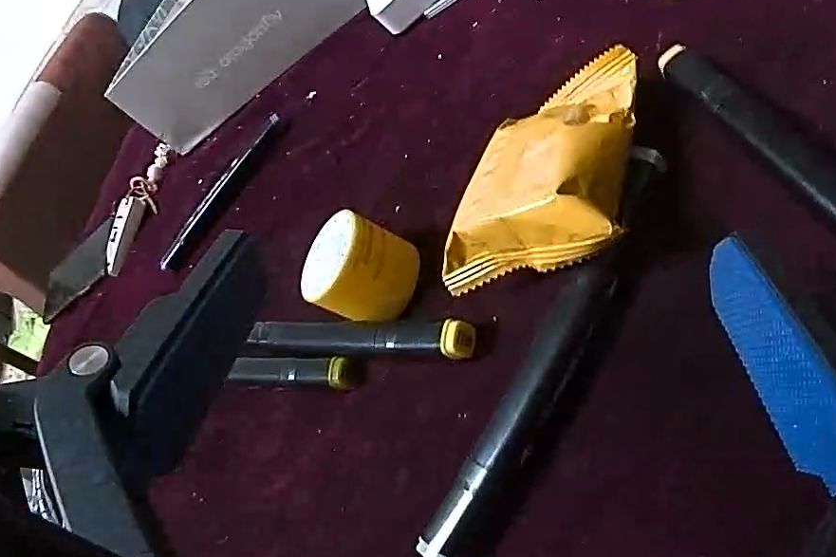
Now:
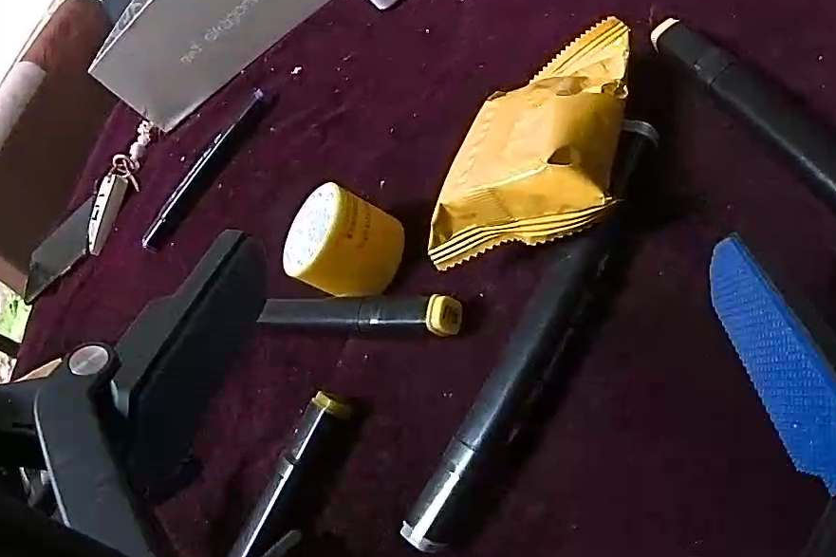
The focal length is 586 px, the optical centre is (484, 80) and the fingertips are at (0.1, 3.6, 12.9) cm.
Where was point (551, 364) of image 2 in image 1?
[561, 387]
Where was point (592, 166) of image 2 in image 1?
[600, 196]
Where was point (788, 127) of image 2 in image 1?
[790, 153]
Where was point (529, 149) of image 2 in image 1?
[538, 179]
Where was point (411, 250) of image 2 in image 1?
[425, 276]
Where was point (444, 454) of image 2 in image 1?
[458, 473]
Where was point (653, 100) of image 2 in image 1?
[660, 128]
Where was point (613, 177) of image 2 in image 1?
[620, 206]
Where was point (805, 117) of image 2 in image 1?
[807, 142]
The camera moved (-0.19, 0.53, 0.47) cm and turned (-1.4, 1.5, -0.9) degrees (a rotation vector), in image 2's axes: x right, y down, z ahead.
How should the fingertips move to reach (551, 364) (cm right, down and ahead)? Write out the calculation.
In image 1: (561, 387)
Lens distortion: too large to triangulate
Depth ≈ 14.9 cm
Right of the camera ≈ 1.9 cm
Down from the camera ≈ 7.9 cm
From the fingertips = (right, down, depth) - fingertips = (1.9, 7.9, 14.9) - (0.1, 3.6, 12.9) = (1.8, 4.3, 2.0) cm
Between the fingers? no
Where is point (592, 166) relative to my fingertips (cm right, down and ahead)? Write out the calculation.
In image 1: (600, 196)
Lens distortion: too large to triangulate
Depth ≈ 15.8 cm
Right of the camera = (x - centre x) · depth / focal length = (592 - 484) · 15.8 / 586 = 2.9 cm
Down from the camera = (y - centre y) · depth / focal length = (166 - 80) · 15.8 / 586 = 2.3 cm
From the fingertips = (right, down, depth) - fingertips = (2.9, 2.3, 15.8) - (0.1, 3.6, 12.9) = (2.8, -1.3, 2.9) cm
Between the fingers? no
